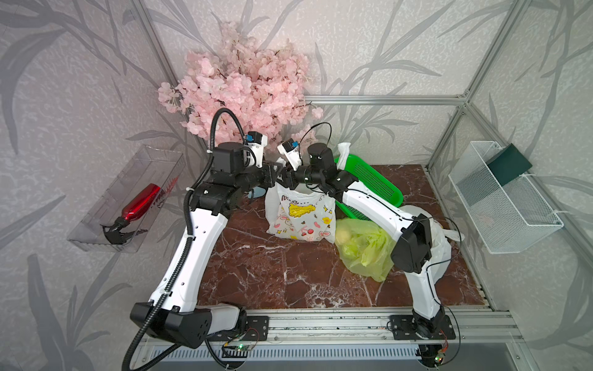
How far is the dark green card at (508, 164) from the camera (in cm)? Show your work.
True span ≈ 9.9 cm
Edge pixels: (498, 152), (517, 176)
Apparent span = √((517 − 498)² + (176 − 152)²) = 31 px
Focal length ≈ 230 px
Distance = focal length × true span ÷ apparent span = 230 × 9.9 ÷ 31 = 73.5 cm
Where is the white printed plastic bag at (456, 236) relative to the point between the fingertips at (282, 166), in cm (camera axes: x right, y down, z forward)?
66.7, 25.9, 20.9
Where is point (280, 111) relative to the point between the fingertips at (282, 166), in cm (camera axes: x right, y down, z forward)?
-1.2, -18.8, 5.9
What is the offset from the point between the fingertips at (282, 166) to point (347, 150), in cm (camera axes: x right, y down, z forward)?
21.1, -5.9, 6.0
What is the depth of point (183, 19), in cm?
75.7
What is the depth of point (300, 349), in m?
0.716
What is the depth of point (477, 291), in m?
0.830
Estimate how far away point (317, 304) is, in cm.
80.0
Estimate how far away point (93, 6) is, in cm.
59.1
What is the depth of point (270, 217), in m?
0.874
